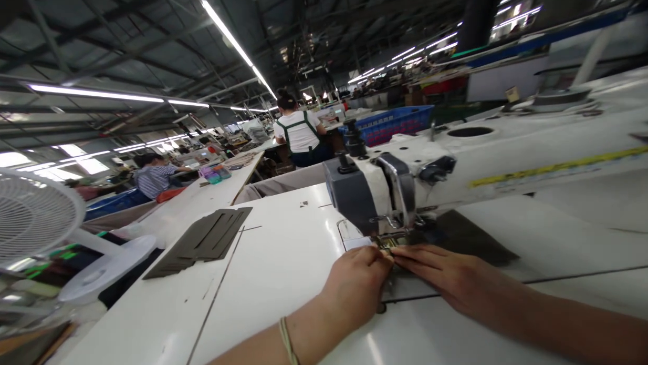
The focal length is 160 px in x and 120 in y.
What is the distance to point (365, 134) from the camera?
4.262 ft

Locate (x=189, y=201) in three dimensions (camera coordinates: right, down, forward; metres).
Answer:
(-0.861, 0.165, 0.953)

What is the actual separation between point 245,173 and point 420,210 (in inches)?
47.39

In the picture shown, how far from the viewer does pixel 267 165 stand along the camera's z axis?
1795mm

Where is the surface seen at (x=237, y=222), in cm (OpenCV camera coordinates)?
(-26.4, 16.1, 47.0)

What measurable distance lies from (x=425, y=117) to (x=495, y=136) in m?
1.591

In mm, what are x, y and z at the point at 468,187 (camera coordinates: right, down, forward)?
(125, 6, 160)

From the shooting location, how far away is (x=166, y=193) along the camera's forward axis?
43.57 inches

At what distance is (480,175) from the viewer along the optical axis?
153 mm

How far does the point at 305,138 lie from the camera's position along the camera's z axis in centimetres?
136.9

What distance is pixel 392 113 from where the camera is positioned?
67.04 inches

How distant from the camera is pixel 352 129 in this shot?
157.2 centimetres

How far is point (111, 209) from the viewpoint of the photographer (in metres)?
1.564

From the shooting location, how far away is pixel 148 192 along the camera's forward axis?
1.536 metres
